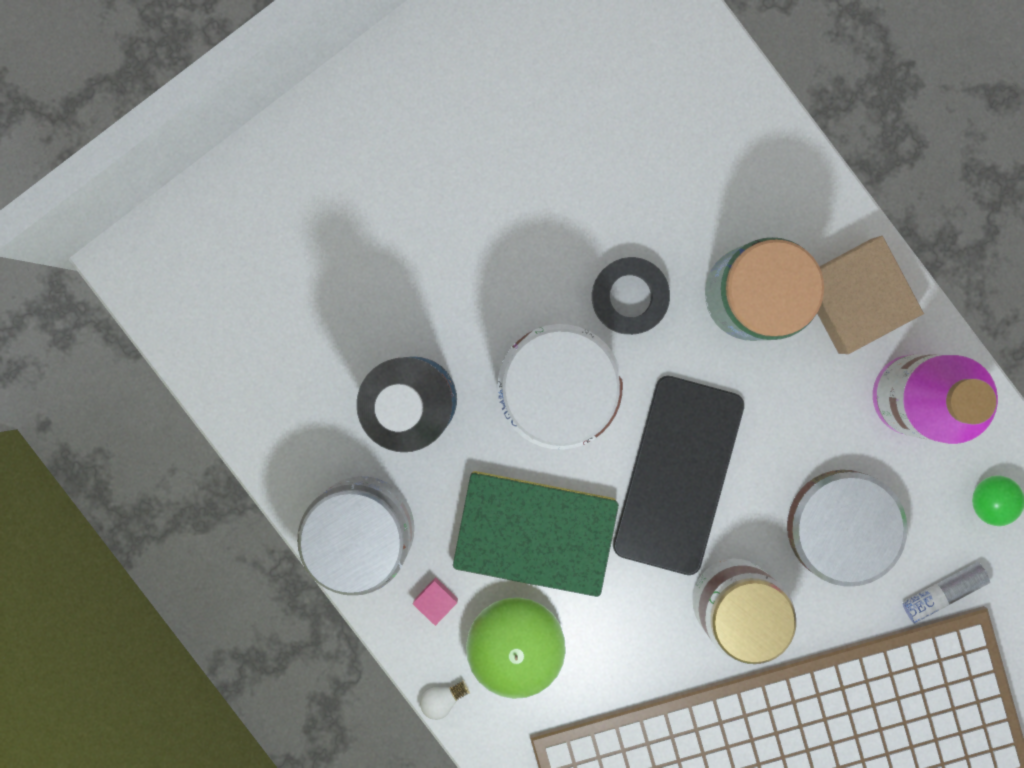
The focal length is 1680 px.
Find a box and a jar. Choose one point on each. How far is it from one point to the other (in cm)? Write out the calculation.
Box: pixel (865, 296), depth ≈ 123.3 cm
Jar: pixel (764, 290), depth ≈ 115.3 cm
Difference across the image ≈ 8.6 cm
Depth difference = 123.3 - 115.3 = 8.0 cm
Total distance = √(difference across the image² + depth difference²) = √(8.6² + 8.0²) = 11.7 cm
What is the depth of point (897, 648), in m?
1.262
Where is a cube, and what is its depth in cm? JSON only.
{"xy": [435, 601], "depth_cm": 125.2}
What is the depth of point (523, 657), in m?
1.209
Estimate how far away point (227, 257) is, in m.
1.270
